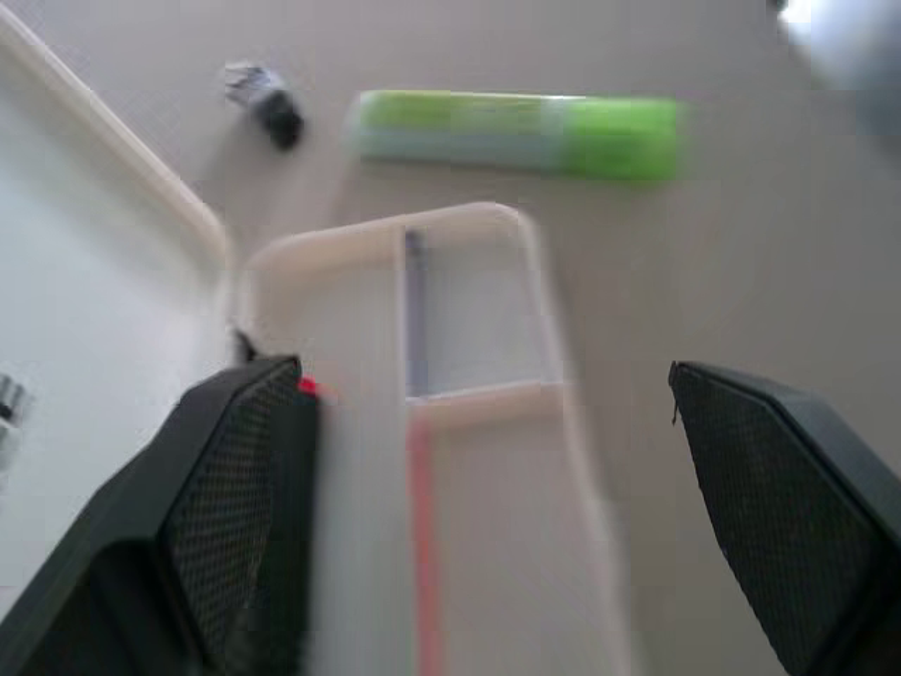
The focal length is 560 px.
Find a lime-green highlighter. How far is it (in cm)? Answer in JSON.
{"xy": [621, 140], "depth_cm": 18.6}
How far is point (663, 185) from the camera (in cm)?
18.5
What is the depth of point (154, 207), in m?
0.184
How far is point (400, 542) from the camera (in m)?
0.141
